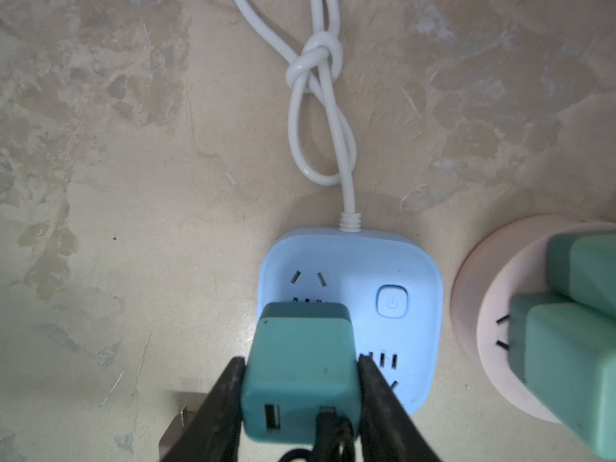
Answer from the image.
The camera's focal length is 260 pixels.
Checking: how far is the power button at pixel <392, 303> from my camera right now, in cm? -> 13.6 cm.
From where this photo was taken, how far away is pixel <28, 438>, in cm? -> 21.0 cm.
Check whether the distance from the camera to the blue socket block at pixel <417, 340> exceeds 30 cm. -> No.
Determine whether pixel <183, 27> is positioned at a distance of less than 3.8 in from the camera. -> No.
